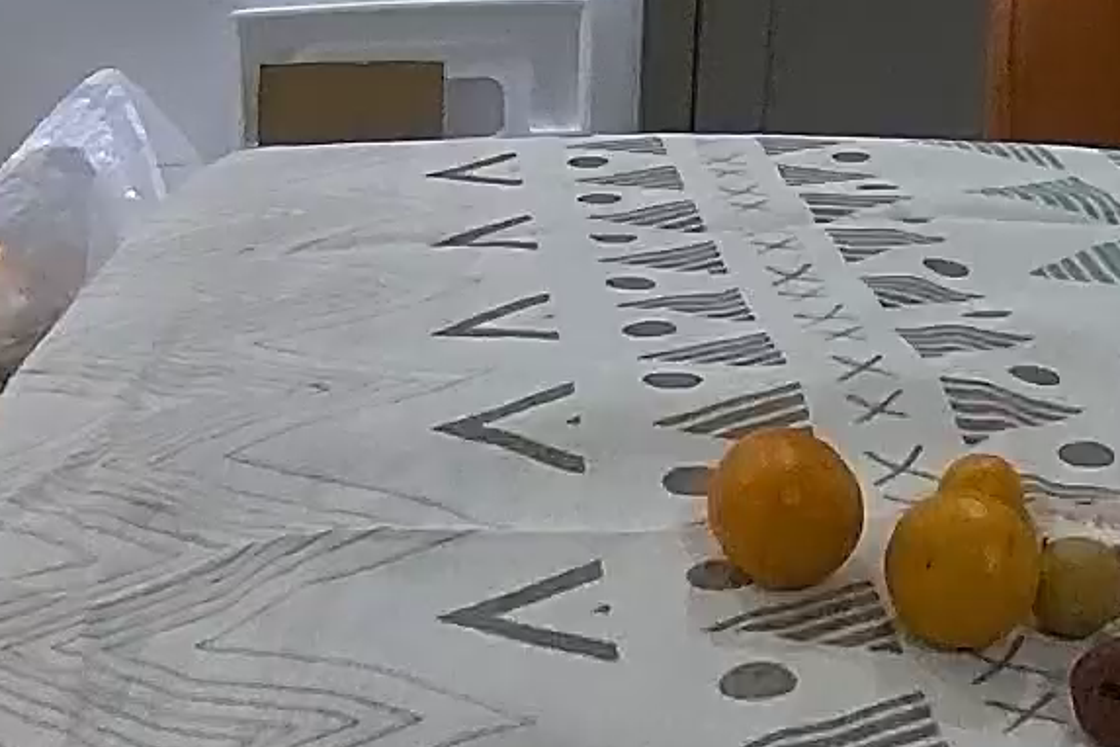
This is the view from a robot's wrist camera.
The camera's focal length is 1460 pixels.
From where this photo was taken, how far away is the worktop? 40 centimeters.
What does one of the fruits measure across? 4 centimeters.
